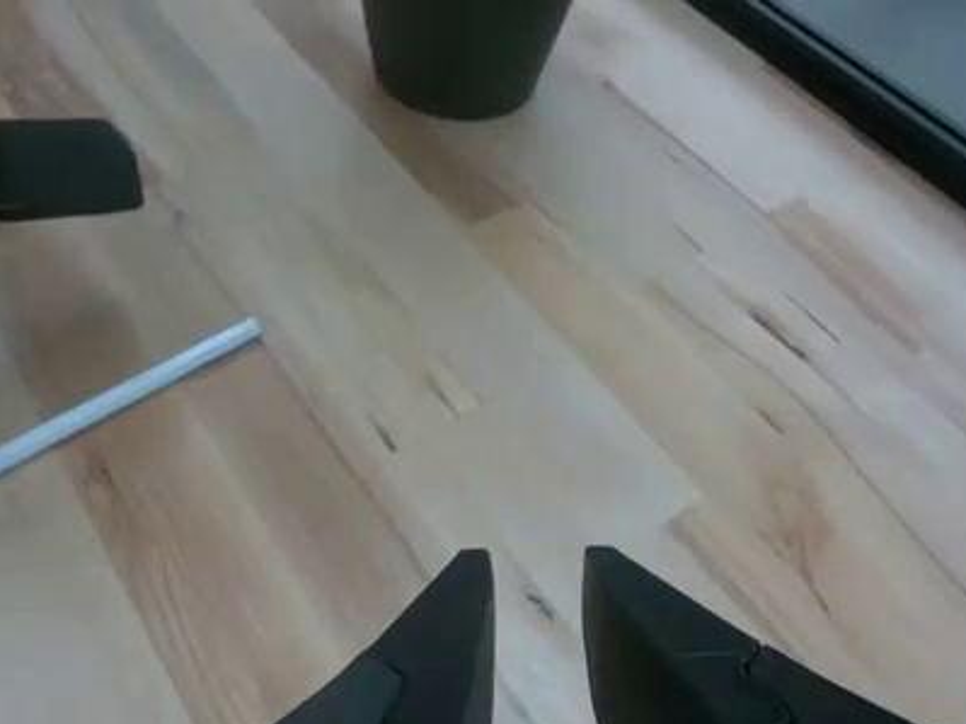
**Need the left-right offset of the pencil at (1, 461) wrt the fingertips.
1: right: 15.8cm
2: left: 15.8cm**
2

**How far forward must the end effector still travel before its fingertips draw even with the pencil at (1, 461)?
1: 4.1cm
2: 2.3cm
3: 7.4cm
4: 13.5cm**
4

